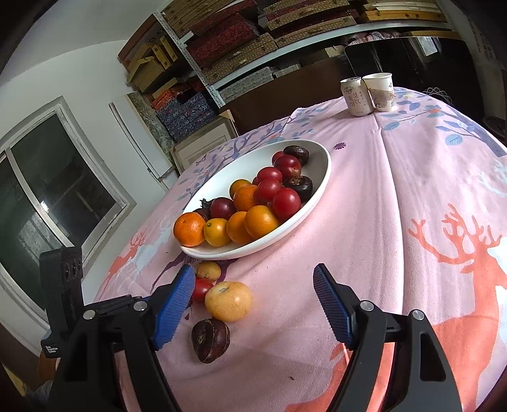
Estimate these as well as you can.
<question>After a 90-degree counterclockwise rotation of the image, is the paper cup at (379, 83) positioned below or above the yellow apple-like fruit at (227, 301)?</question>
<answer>above</answer>
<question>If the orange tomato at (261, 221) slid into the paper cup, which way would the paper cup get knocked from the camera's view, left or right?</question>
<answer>right</answer>
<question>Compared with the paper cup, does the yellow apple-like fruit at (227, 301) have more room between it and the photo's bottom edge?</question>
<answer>no</answer>
